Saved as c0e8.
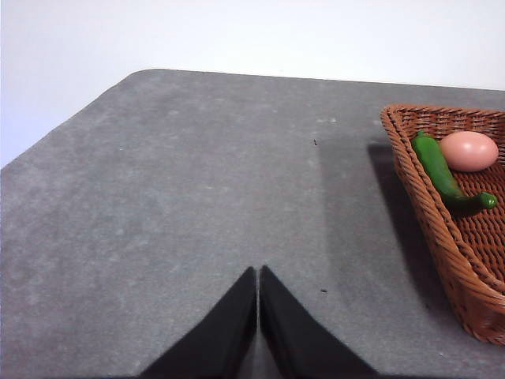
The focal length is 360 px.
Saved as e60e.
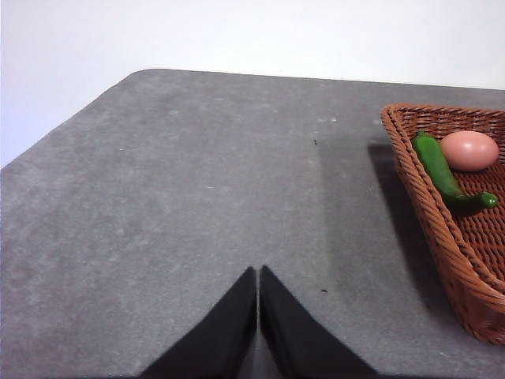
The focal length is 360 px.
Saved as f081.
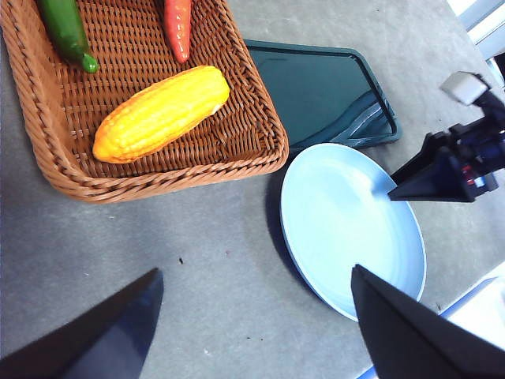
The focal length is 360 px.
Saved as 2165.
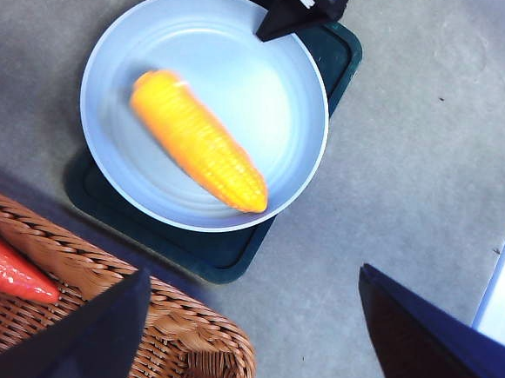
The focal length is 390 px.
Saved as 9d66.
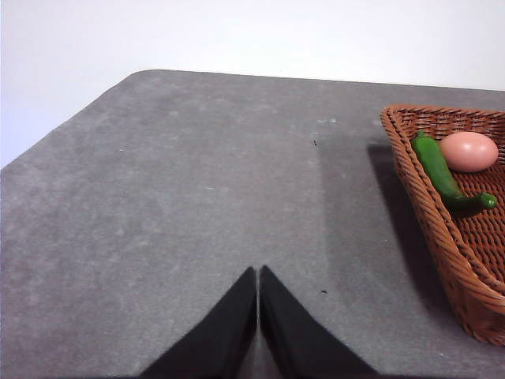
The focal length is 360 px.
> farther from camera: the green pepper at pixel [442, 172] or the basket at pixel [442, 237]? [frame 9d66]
the green pepper
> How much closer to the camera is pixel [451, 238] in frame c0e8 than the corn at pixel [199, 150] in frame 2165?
90 millimetres
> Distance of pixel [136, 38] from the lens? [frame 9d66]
691 millimetres
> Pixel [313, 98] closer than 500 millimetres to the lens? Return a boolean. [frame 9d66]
false
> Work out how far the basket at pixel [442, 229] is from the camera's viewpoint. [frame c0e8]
228 millimetres
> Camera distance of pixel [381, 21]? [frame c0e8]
643 millimetres
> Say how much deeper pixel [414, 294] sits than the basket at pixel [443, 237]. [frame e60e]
40 millimetres
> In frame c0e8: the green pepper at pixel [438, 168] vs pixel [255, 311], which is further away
the green pepper at pixel [438, 168]
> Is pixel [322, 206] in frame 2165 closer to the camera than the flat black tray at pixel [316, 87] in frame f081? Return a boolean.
true
